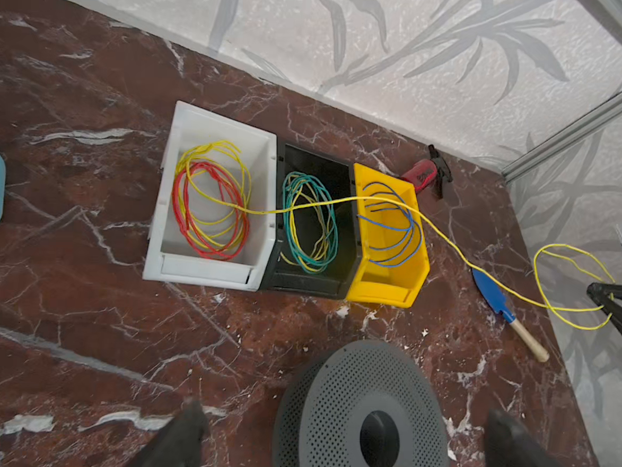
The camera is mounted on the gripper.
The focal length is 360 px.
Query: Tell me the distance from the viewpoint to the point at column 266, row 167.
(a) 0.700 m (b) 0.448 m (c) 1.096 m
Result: b
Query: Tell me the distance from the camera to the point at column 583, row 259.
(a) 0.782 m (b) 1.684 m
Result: a
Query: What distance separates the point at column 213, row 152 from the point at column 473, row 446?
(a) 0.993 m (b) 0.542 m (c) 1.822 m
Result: b
